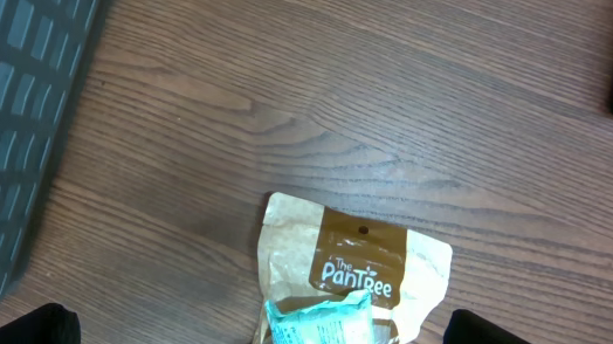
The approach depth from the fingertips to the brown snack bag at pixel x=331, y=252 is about 6.6 inches.
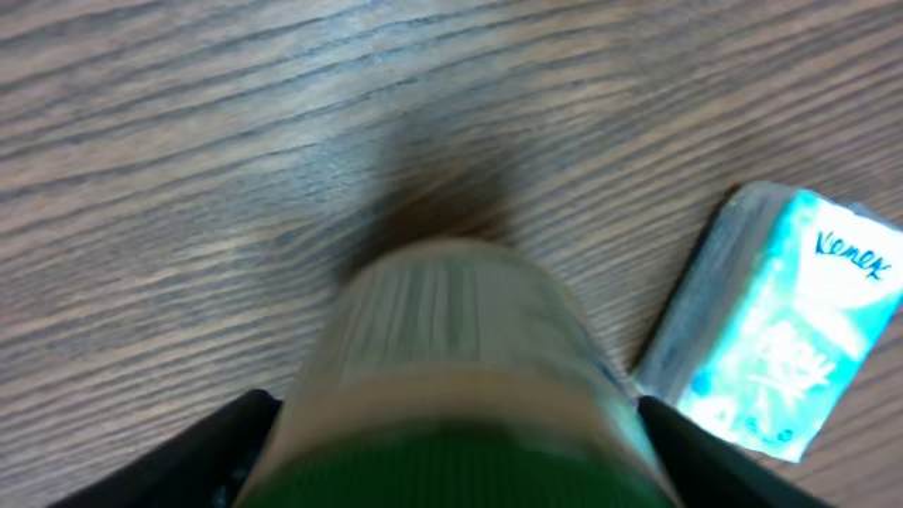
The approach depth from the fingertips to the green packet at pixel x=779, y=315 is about 1.4 inches.
